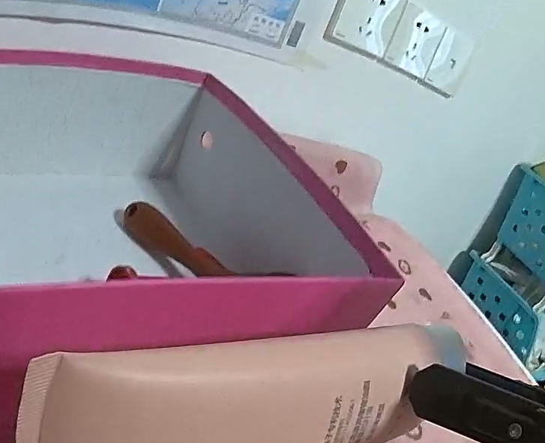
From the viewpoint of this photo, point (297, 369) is 12.3 centimeters away.
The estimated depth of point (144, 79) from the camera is 34.0 centimeters.
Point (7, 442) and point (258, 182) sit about 22.2 centimeters from each other.
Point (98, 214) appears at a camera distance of 32.8 centimeters.
